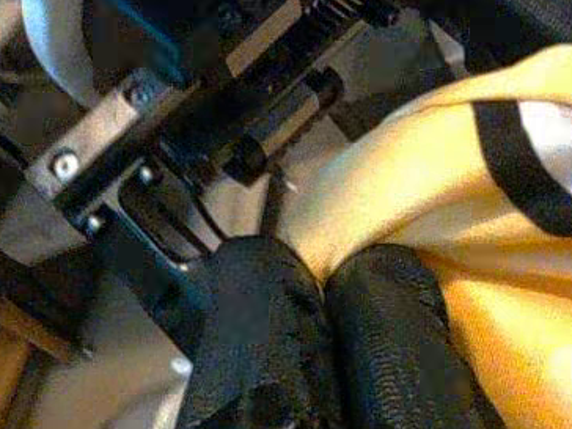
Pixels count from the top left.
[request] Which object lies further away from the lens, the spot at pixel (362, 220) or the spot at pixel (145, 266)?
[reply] The spot at pixel (145, 266).
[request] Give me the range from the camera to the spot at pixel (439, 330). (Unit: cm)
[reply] 7.3 cm.
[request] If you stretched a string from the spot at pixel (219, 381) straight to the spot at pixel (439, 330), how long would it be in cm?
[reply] 2.6 cm.
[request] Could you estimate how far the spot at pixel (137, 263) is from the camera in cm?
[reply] 12.1 cm.
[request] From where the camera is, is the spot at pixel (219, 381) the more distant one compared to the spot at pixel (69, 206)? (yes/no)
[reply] No.
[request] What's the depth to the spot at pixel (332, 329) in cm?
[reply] 7.6 cm.
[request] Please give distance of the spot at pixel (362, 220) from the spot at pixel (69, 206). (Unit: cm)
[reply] 6.0 cm.
